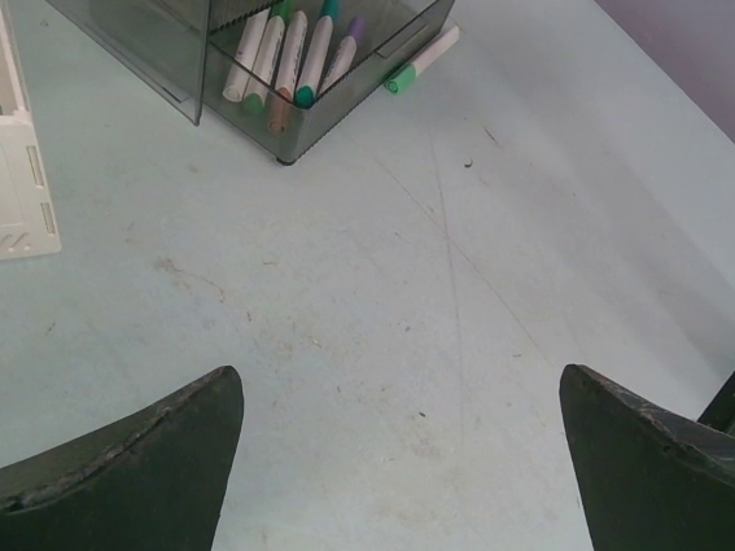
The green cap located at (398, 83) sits 0.433 metres from the camera.
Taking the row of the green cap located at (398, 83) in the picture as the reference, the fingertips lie below it.
